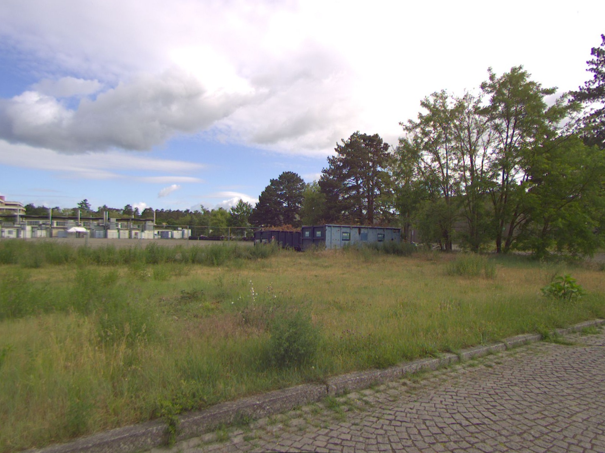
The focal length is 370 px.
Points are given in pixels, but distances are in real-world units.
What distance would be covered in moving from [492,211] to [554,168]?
408 centimetres

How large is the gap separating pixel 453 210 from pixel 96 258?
18247 millimetres

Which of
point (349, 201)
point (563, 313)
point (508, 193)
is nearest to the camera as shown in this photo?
point (563, 313)

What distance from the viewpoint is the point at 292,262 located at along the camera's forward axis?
16174 millimetres

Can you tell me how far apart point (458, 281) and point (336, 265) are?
520 cm

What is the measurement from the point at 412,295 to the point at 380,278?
3.20 m

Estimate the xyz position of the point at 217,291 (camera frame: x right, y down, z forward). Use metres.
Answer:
(-2.01, 1.46, 8.71)

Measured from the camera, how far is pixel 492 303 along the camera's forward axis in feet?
22.8

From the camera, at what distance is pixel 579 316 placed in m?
7.02

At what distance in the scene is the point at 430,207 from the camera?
22221 millimetres

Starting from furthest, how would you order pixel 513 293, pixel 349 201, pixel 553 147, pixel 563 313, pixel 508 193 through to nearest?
pixel 349 201
pixel 553 147
pixel 508 193
pixel 513 293
pixel 563 313

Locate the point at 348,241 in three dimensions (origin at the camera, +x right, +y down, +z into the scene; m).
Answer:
(2.80, 0.85, 22.73)

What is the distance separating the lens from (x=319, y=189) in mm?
65153

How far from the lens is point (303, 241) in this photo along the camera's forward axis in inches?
759

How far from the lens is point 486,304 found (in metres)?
6.84

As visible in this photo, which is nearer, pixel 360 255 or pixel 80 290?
pixel 80 290

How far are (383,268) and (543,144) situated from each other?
11.7m

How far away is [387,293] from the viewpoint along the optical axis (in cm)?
906

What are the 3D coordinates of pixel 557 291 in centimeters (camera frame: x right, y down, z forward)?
(534, 130, 785)

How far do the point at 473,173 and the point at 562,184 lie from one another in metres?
3.92

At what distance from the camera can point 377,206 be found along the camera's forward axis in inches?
2416

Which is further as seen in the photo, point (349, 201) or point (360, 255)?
point (349, 201)

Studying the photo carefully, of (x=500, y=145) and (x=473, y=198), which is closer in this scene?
(x=500, y=145)
